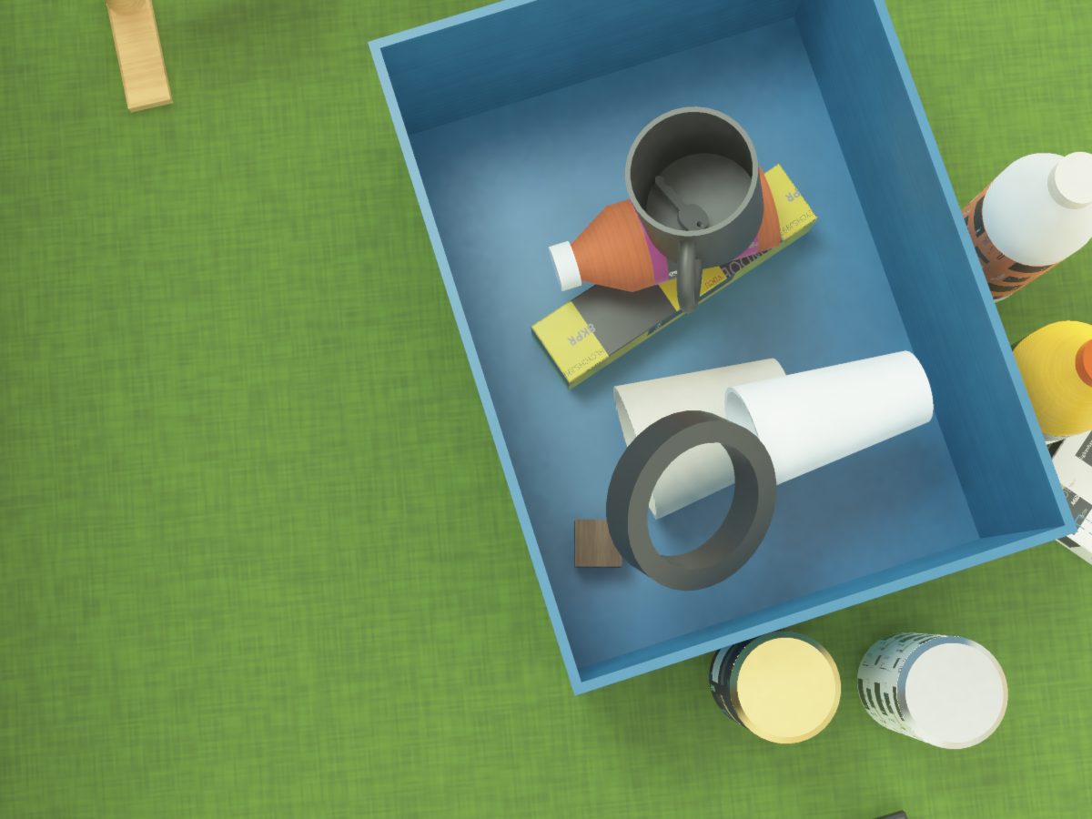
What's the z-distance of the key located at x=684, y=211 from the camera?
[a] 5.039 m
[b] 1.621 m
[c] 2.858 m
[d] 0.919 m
[d] 0.919 m
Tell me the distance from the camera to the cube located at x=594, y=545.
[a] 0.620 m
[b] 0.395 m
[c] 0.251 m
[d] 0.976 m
[d] 0.976 m
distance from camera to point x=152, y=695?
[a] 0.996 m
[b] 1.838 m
[a] 0.996 m
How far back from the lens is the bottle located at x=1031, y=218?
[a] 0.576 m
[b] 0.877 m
[b] 0.877 m
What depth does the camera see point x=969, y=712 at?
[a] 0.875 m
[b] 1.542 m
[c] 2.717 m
[a] 0.875 m
